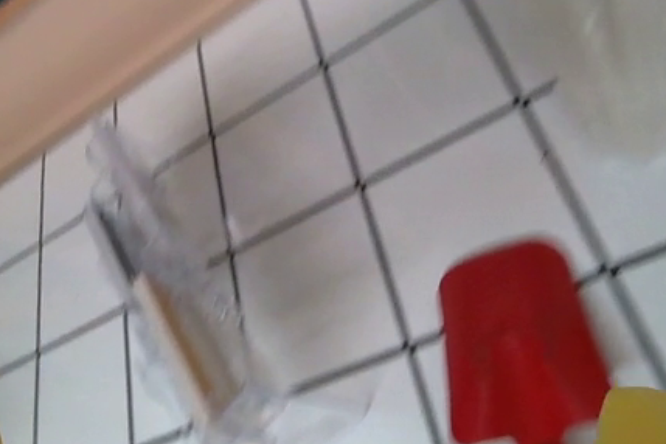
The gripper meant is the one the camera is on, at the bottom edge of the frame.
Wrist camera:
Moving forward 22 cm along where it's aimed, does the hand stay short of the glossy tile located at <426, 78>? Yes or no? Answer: Yes
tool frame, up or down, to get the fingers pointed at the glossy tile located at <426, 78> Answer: Down
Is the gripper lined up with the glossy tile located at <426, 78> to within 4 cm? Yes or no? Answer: No
